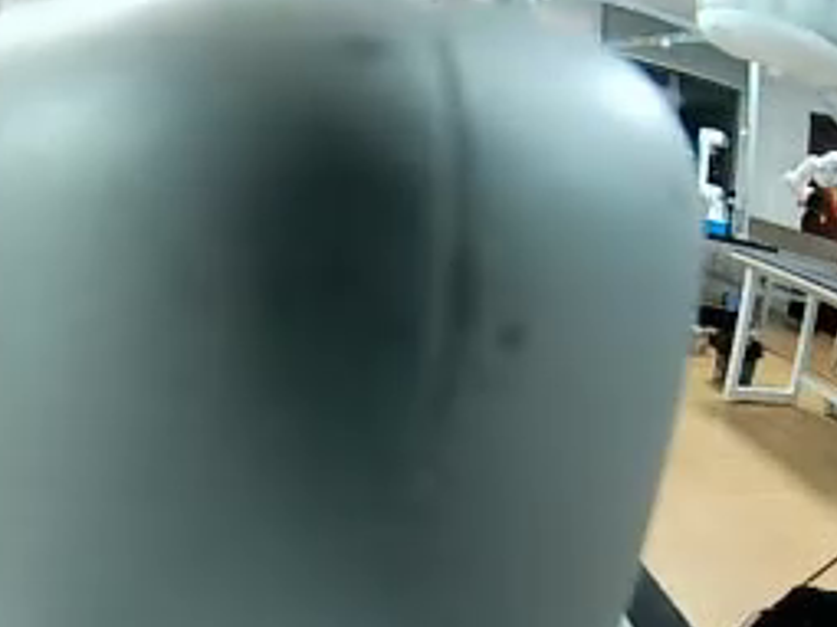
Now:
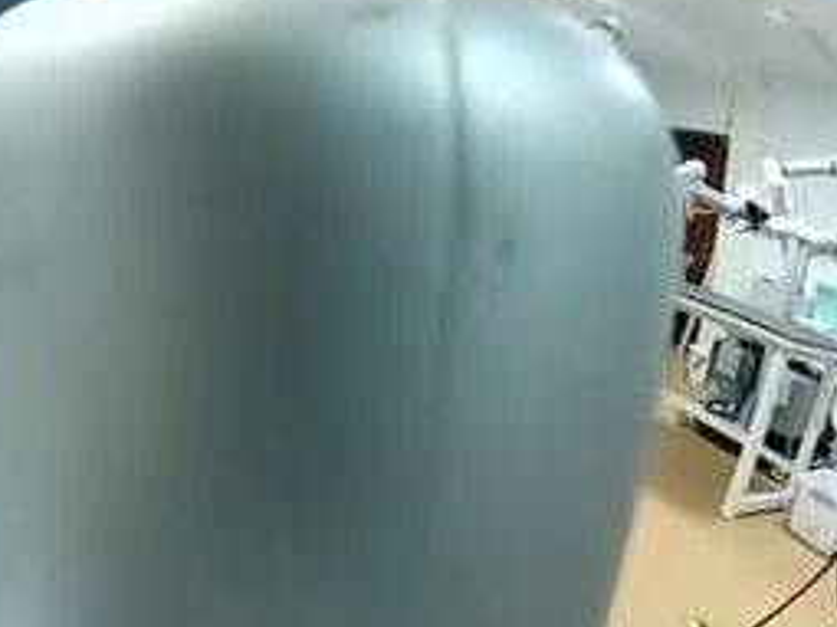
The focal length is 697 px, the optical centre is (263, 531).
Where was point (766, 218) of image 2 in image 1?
out of view
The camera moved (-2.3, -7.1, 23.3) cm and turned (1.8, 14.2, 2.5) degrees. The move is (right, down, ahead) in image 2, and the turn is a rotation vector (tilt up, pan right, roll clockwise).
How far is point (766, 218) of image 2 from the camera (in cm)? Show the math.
Same point in image 1: out of view, so can't triangulate
Depth by eye ~ 226.6 cm
